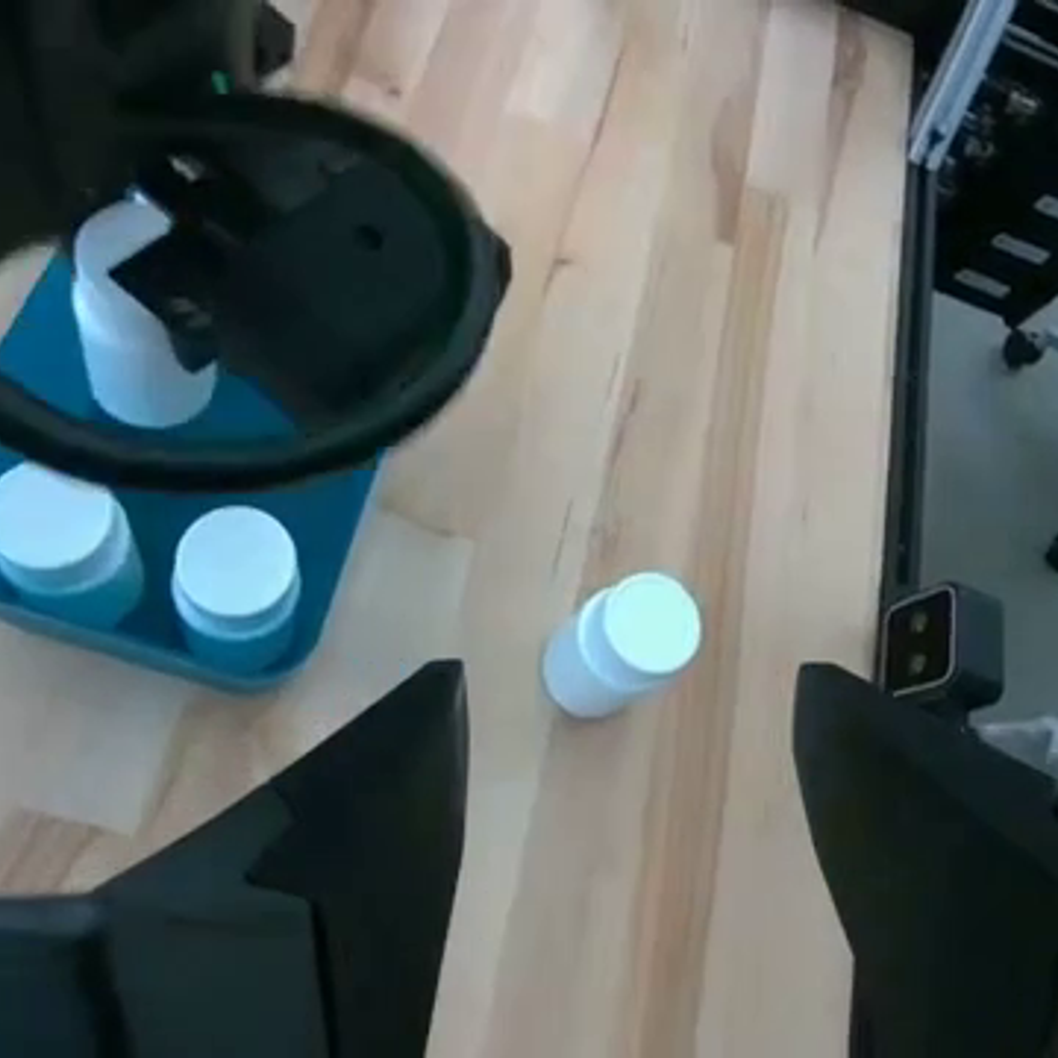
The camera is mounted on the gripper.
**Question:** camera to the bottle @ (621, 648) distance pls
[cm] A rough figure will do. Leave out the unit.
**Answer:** 32

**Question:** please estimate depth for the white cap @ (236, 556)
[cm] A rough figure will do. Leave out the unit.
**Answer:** 29

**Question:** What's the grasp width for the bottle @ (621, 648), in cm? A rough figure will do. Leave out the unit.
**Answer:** 4

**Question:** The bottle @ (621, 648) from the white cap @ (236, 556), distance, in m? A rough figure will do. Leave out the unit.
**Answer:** 0.13

